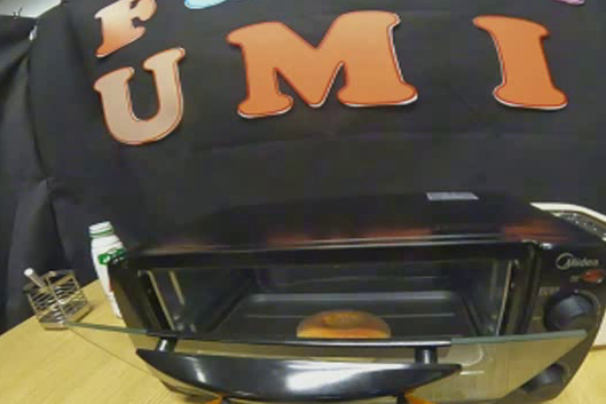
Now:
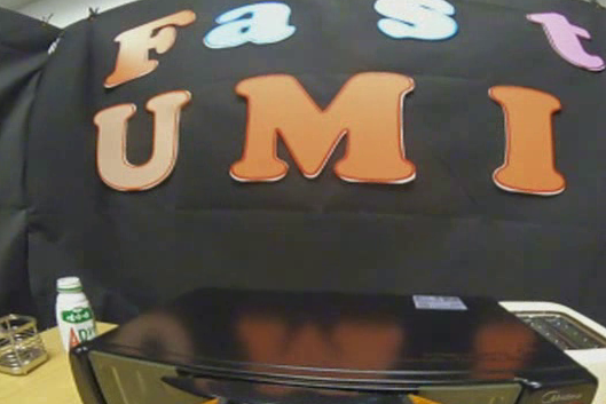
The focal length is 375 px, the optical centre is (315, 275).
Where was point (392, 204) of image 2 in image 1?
[401, 124]
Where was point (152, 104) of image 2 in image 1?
[149, 64]
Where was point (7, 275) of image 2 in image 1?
[40, 242]
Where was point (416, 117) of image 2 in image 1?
[407, 46]
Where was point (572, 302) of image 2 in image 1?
[590, 205]
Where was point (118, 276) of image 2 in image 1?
[147, 219]
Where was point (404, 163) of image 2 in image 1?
[405, 86]
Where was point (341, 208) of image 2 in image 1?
[353, 132]
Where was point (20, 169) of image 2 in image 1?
[31, 147]
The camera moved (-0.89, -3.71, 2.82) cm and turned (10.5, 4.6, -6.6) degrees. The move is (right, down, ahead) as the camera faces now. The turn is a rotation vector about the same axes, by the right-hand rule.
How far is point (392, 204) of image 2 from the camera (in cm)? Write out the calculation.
Match in image 1: (401, 124)
Lens distortion: too large to triangulate
Estimated depth ≈ 72.2 cm
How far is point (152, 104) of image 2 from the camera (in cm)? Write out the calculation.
Match in image 1: (149, 64)
Lens distortion: too large to triangulate
Estimated depth ≈ 77.4 cm
